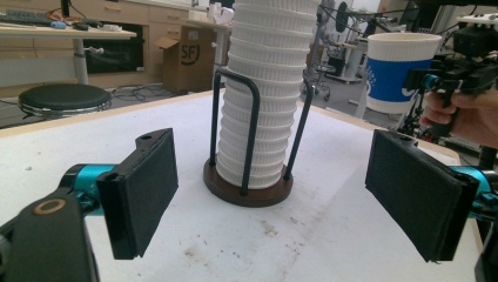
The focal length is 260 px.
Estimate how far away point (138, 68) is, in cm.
261.7
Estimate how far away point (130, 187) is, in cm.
6.7
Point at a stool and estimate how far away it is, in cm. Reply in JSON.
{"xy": [52, 101], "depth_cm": 96.1}
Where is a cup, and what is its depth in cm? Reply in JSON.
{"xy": [399, 52], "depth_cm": 29.8}
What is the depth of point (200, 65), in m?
2.606
